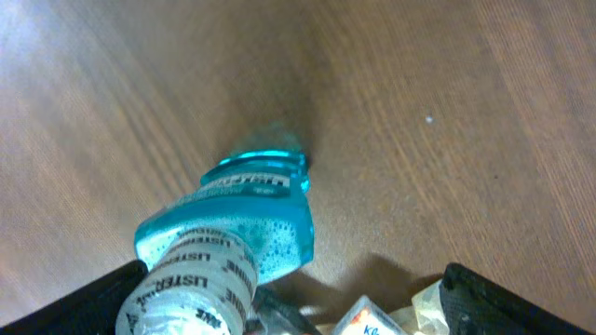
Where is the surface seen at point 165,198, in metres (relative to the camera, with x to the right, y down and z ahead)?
(-0.107, 0.026, 0.249)

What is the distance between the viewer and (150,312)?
7.2 centimetres

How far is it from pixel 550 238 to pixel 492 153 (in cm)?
9.4

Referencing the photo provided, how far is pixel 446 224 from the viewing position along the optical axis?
250 millimetres

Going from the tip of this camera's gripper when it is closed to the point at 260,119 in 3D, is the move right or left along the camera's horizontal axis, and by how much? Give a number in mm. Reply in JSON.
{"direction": "left", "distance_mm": 27}

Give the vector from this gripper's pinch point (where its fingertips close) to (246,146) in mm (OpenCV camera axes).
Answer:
(-38, -51, 144)

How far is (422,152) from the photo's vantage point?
238mm

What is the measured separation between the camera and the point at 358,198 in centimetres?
24.7

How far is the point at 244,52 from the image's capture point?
224mm

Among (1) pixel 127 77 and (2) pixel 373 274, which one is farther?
(2) pixel 373 274

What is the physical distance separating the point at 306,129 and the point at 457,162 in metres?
0.12

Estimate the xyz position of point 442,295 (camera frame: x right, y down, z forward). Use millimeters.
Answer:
(47, 41, 95)

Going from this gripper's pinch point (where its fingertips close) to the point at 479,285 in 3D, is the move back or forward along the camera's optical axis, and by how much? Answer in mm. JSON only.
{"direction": "back", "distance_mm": 18}

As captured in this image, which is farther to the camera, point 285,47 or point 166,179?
point 166,179

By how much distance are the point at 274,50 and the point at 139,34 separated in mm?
101

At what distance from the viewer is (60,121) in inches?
9.33

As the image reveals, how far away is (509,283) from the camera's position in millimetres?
260

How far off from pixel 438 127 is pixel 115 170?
0.26 metres

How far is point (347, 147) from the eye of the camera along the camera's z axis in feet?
0.78

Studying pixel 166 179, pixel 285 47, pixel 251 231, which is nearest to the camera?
pixel 251 231

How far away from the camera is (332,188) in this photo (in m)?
0.24

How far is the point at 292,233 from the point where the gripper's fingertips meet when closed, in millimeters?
25

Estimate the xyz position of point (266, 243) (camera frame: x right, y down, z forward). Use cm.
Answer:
(-1.1, 3.0, 11.7)

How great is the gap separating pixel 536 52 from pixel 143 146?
30.8 cm

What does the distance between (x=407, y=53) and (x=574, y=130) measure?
14.5cm

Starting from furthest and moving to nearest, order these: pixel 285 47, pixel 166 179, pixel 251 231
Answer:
pixel 166 179, pixel 285 47, pixel 251 231

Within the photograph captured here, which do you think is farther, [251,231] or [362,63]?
[362,63]
